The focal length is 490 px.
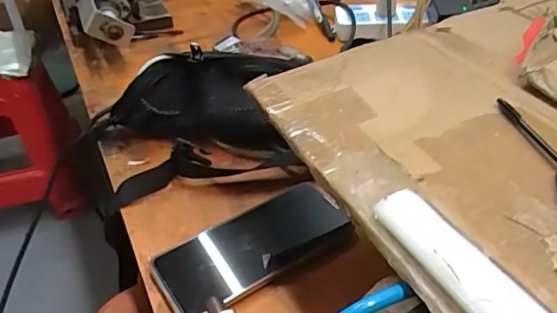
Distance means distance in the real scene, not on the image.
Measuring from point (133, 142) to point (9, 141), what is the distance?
153.2 cm

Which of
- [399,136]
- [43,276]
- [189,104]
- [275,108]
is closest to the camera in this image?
[399,136]

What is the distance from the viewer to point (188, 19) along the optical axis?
2.713ft

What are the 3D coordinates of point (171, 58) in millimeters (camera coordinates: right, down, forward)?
(-111, -103, 529)

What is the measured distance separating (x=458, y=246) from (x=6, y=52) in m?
1.529

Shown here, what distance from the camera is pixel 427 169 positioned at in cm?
28.7

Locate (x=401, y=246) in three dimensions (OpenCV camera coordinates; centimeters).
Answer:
(6.0, 4.4, 23.7)

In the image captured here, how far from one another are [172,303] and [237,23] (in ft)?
1.716

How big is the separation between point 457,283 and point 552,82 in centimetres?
19.4

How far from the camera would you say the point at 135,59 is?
30.63 inches

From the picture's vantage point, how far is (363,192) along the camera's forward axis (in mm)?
273

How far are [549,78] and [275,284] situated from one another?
25.5 centimetres

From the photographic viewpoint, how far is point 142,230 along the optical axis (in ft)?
1.507

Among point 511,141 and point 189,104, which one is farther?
point 189,104

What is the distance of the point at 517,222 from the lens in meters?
0.246

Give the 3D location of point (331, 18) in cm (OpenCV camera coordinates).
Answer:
(8.7, -22.5, 80.6)

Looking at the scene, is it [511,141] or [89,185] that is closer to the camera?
[511,141]

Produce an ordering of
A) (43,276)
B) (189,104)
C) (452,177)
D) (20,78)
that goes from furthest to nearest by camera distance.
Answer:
1. (43,276)
2. (20,78)
3. (189,104)
4. (452,177)

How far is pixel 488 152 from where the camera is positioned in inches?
11.51

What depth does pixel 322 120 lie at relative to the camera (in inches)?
13.37

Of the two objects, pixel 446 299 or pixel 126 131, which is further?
pixel 126 131

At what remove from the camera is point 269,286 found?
0.397m

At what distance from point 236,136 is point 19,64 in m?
1.067
